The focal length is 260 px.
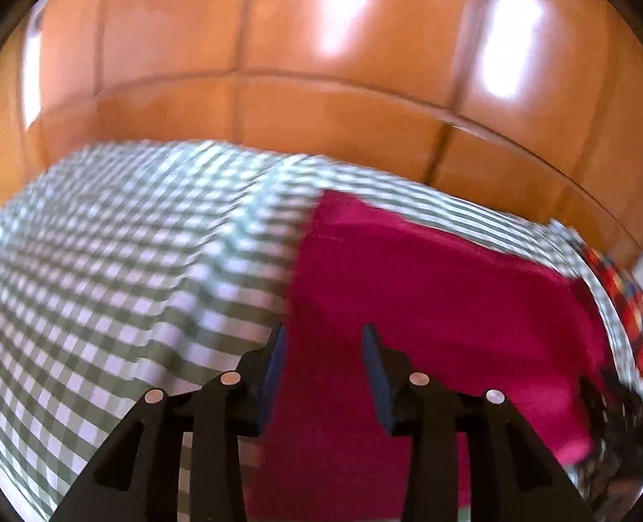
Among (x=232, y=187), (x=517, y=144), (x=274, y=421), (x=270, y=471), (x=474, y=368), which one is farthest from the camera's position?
(x=517, y=144)

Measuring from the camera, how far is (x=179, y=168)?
13.48 inches

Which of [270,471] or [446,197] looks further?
[446,197]

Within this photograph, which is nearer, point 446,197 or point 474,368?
point 474,368

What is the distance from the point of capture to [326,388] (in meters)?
0.144

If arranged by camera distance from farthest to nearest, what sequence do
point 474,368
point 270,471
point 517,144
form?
point 517,144 → point 474,368 → point 270,471

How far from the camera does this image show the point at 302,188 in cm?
33.4

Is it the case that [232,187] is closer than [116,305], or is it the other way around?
[116,305]

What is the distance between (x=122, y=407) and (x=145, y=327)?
6.6cm

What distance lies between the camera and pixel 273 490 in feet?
0.318

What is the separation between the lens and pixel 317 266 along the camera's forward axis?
210mm

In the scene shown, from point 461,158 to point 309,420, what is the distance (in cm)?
51.9

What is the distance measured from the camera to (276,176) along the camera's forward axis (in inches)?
13.54

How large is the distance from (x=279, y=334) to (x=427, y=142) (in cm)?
47.5

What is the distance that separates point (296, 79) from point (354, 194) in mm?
253

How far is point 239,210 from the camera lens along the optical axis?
25.7 centimetres

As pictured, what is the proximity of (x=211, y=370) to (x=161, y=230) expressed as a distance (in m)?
0.176

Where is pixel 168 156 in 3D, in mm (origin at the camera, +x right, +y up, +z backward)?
(-258, 178, -362)

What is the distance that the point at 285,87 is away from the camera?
39.4cm

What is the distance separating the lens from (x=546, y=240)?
381 mm

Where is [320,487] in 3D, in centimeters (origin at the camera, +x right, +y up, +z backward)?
(-0.1, -12.1, -10.1)

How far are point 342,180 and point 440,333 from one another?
260 mm

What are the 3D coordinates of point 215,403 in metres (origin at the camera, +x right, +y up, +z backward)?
(-0.031, -0.041, -0.063)
